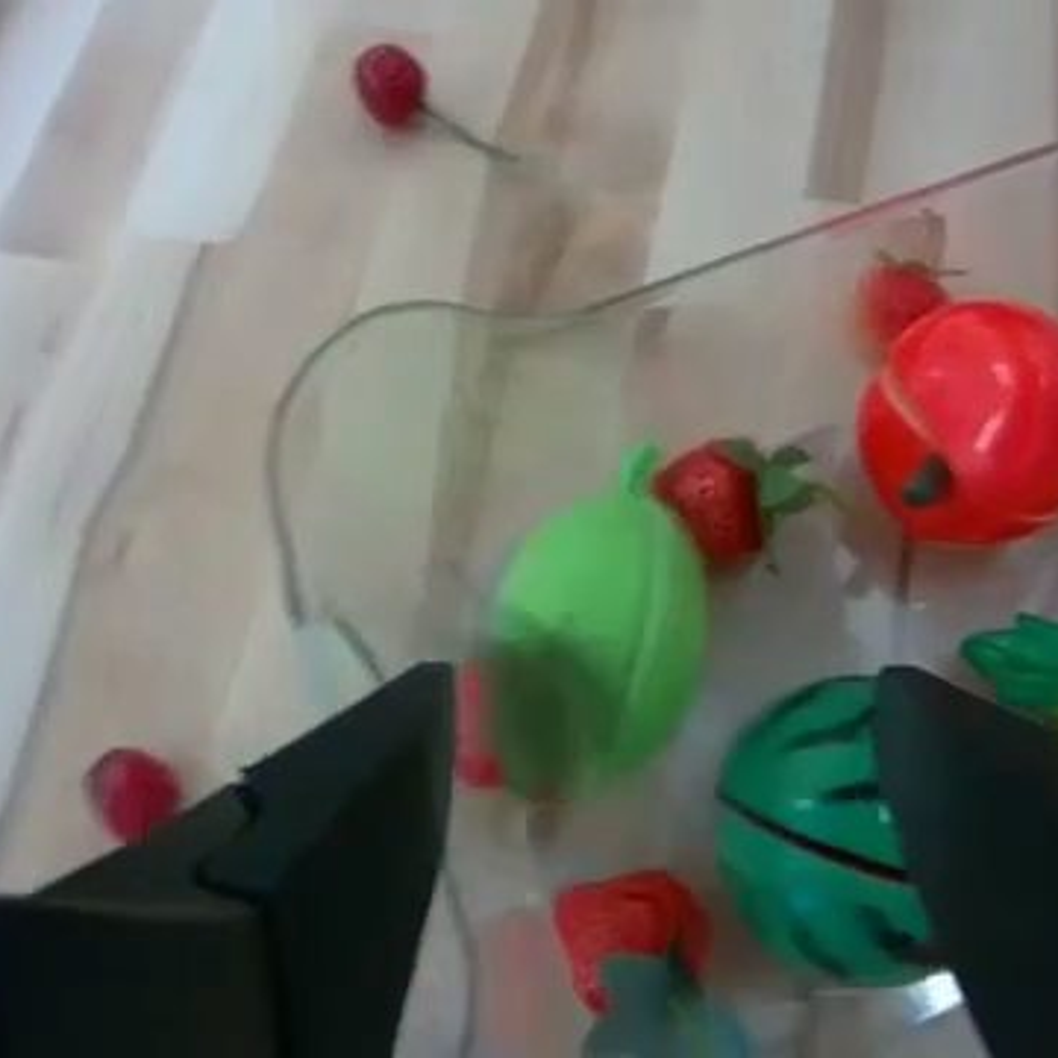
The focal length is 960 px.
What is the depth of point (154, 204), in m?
0.32
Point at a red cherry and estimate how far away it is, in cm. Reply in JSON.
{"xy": [133, 783], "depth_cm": 23.7}
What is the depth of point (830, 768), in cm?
18.5
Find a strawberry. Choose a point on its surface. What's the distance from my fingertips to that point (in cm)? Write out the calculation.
Where the fingertips would meet: at (669, 706), depth: about 11.0 cm
Strawberry: at (636, 912), depth: about 20.7 cm
Ahead = object depth - fingertip depth = 20.7 - 11.0 = 9.7 cm
Right of the fingertips: about 0.2 cm
Down from the fingertips: about 6.2 cm
Distance = sqrt(ahead^2 + right^2 + down^2) = sqrt(9.7^2 + 0.2^2 + 6.2^2) = 11.5 cm
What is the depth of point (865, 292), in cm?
28.1
